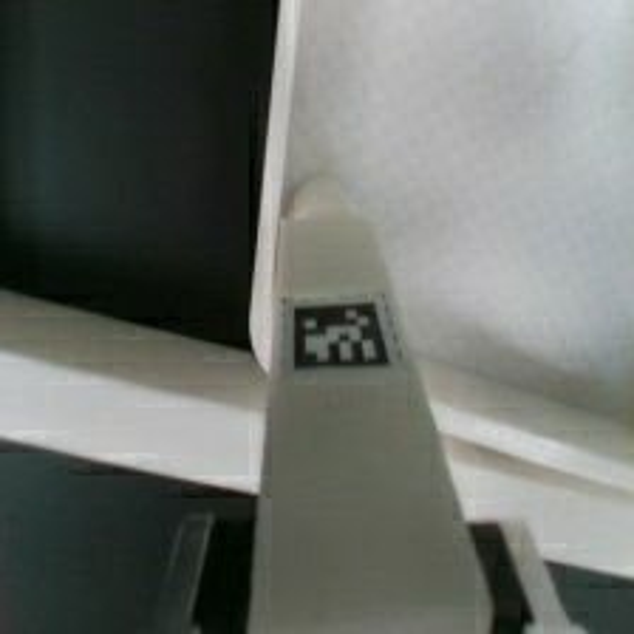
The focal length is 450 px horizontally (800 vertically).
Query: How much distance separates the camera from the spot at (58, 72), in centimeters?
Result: 17 centimeters
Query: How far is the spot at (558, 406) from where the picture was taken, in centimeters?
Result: 17 centimeters
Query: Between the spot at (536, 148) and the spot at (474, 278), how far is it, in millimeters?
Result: 48 millimeters
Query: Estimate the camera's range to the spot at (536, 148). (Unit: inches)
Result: 7 inches
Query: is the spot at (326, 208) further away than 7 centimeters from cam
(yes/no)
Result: Yes
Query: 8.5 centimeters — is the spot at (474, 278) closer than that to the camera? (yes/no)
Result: No
